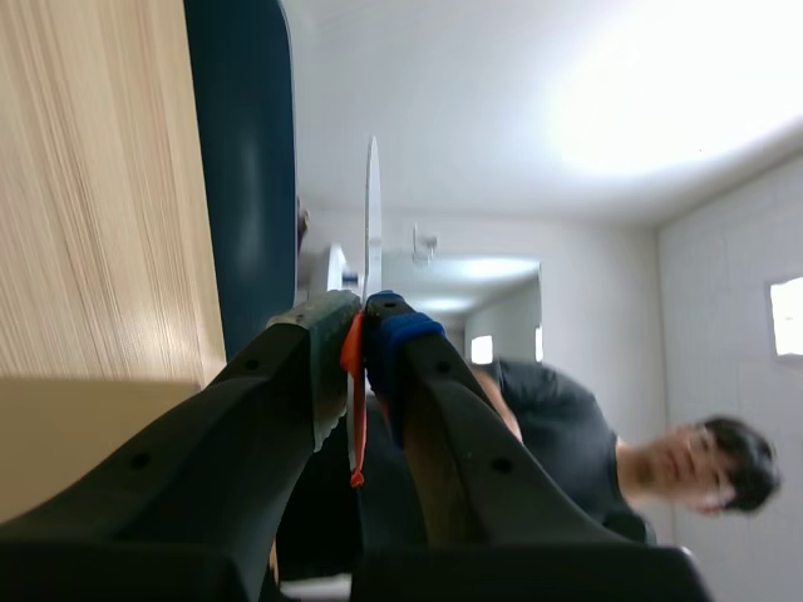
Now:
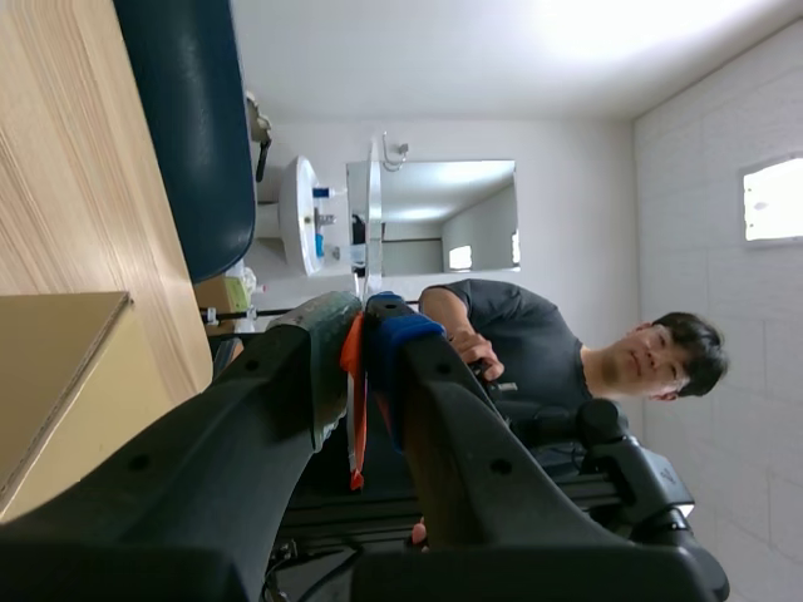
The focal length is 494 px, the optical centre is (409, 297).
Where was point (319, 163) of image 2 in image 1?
[350, 251]
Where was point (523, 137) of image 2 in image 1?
[549, 238]
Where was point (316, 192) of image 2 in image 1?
[346, 277]
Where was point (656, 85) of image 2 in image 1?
[679, 198]
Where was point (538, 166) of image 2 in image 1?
[563, 266]
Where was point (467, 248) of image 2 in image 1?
[489, 339]
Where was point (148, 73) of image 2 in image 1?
[216, 172]
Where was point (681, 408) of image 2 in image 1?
[714, 529]
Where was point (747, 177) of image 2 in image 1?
[773, 288]
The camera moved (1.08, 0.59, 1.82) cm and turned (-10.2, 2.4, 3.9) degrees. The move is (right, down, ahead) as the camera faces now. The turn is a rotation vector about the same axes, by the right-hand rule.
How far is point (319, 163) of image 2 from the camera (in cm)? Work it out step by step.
Match in image 1: (350, 251)
Lens distortion: small
Corrected for the turn = (350, 251) rotated by (10.2, -2.4, -3.9) degrees = (320, 164)
Parallax in x = 320 - 319 = 1 px, too small to triangulate
Depth by eye ~ 255.4 cm
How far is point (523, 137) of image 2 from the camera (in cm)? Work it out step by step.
Match in image 1: (549, 238)
Lens distortion: small
Corrected for the turn = (549, 238) rotated by (10.2, -2.4, -3.9) degrees = (524, 138)
Parallax in x = 524 - 523 = 1 px, too small to triangulate
Depth by eye ~ 261.9 cm
